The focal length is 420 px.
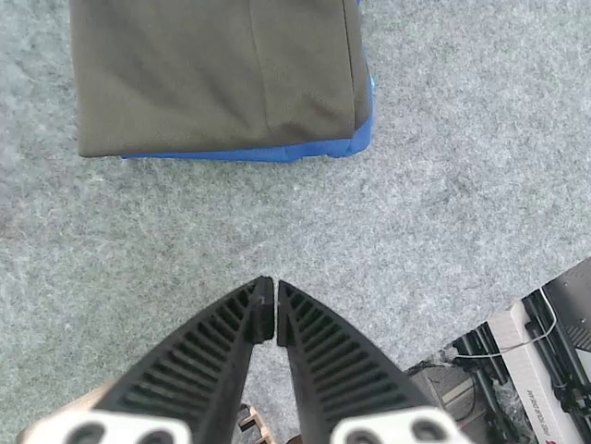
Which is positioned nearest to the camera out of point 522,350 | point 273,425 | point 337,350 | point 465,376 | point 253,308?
point 337,350

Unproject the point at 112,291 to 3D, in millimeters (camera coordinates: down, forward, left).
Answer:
(42, 253, 116)

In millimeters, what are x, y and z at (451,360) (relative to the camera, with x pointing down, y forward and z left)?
(368, 1118, -392)

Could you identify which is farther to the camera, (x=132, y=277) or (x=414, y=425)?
(x=132, y=277)

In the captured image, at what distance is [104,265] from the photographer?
251 millimetres

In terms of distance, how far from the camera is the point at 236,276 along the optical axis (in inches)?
10.68

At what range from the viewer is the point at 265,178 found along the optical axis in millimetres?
274

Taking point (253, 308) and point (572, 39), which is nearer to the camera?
point (253, 308)

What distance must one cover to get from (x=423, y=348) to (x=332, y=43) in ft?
0.72

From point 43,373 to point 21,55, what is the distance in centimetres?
18.4

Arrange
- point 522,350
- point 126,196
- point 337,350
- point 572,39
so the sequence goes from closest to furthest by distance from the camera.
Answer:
point 337,350
point 126,196
point 572,39
point 522,350

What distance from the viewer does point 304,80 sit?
0.692ft

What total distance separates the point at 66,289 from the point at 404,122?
0.801 ft

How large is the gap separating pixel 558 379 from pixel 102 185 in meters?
1.08

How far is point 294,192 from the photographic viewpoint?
0.28 meters

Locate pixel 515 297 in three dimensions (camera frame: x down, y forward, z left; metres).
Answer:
(0.058, 0.326, -0.165)

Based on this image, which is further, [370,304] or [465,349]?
[465,349]

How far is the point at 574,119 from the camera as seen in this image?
33.5 cm

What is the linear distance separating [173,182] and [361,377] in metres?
0.20

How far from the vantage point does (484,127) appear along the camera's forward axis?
315 millimetres

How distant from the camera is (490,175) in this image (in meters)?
0.32

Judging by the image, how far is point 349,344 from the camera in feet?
0.33

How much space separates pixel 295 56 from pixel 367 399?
173 mm
